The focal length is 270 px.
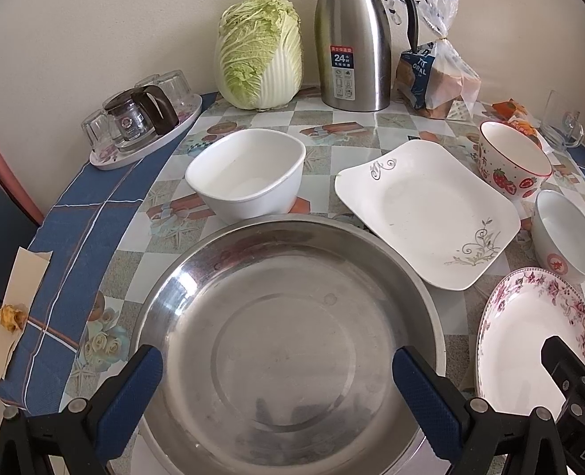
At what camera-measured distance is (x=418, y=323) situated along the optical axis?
0.581 feet

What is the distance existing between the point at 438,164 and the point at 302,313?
0.237m

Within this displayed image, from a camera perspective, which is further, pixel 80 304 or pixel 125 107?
pixel 125 107

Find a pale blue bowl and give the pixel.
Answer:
[565, 234]

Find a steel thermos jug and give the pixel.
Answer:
(354, 40)

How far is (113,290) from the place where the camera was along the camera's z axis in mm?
249

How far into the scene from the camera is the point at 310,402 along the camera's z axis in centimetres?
16.9

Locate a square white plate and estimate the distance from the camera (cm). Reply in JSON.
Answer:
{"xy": [428, 208], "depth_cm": 26.2}

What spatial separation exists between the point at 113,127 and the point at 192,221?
0.977ft

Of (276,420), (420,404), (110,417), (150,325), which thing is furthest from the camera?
(150,325)

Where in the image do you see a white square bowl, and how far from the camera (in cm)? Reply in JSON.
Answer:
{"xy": [247, 173], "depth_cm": 31.9}

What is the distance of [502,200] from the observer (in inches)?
9.19

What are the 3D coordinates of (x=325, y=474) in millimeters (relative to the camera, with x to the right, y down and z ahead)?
(26, 159, 132)

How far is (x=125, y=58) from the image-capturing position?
0.470m

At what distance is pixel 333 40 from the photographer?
33.6 centimetres

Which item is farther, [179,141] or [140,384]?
[179,141]

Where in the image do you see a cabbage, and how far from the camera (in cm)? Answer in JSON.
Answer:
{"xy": [261, 51], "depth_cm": 33.7}

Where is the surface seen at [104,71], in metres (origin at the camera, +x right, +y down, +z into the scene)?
(-0.476, -0.459, 0.488)

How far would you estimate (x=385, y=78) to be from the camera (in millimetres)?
383

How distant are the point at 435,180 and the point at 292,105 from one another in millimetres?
294

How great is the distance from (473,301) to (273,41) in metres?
0.414

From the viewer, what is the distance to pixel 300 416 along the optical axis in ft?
0.537

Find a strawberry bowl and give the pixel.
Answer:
(511,157)
